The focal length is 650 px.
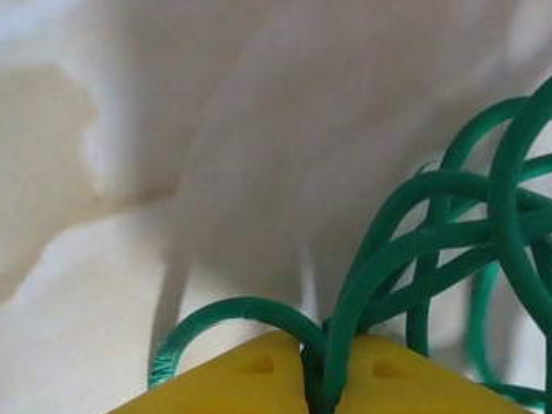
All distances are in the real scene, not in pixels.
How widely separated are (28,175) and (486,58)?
7.0cm

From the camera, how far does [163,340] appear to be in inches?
3.84

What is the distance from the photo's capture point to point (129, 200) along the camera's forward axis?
9.2 cm

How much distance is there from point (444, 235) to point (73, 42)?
0.180ft

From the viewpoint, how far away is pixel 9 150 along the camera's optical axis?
87 mm

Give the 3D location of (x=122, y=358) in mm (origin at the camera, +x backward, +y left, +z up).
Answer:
(-97, 22, -21)

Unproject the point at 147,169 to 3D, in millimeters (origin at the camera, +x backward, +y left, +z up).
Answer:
(-92, 18, 5)

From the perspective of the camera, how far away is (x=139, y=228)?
0.093 m

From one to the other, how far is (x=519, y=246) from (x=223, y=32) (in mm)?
49

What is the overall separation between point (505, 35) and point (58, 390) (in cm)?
8.5

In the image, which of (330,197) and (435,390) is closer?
(435,390)

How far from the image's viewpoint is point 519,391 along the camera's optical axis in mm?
109

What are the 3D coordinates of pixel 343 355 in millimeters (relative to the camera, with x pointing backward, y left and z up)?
(-83, -9, -18)

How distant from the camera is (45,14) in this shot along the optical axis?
0.085m

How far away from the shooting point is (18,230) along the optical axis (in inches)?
3.54

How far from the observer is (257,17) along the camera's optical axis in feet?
0.296

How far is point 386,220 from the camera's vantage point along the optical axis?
93 millimetres

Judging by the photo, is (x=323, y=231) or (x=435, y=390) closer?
(x=435, y=390)
